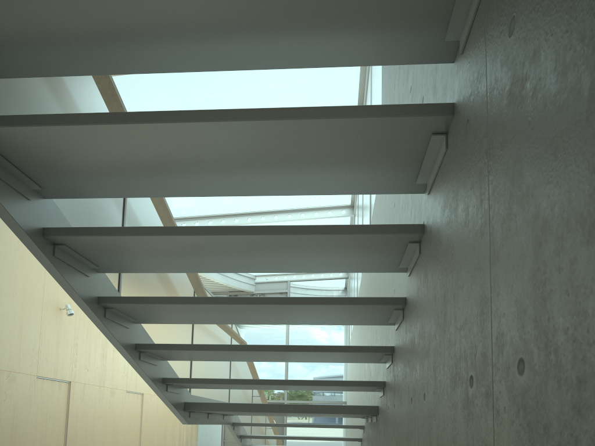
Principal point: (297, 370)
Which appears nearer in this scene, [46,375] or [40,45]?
[40,45]

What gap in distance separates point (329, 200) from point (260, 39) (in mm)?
9655

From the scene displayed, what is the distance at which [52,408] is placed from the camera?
768cm

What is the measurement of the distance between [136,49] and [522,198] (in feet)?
3.83

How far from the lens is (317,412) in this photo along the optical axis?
12.4ft

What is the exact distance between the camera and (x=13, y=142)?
5.24 ft

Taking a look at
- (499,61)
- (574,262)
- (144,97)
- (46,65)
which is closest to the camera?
(574,262)

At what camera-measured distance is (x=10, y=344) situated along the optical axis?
21.8 feet

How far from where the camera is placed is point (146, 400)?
1143 cm

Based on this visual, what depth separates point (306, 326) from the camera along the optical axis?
15.9 meters

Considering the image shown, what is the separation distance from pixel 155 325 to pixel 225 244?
4.74 feet

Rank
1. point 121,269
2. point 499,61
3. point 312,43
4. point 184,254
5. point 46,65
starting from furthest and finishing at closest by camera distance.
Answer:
point 121,269 > point 184,254 > point 46,65 > point 312,43 > point 499,61

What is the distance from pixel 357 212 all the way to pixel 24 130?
27.8 feet

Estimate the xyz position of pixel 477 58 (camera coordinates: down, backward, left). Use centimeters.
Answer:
(-74, -118, -43)

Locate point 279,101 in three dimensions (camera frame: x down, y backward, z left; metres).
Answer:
(-3.88, -7.12, 0.26)

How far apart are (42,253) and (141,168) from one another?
0.59 metres

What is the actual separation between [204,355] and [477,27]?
7.42 feet

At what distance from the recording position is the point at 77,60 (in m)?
1.44

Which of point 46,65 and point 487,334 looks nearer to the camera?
point 487,334

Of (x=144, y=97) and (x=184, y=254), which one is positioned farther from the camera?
(x=144, y=97)

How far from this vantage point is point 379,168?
1701 mm

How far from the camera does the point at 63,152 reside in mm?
1648

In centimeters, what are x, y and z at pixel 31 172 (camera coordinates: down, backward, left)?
(-72, -179, 96)
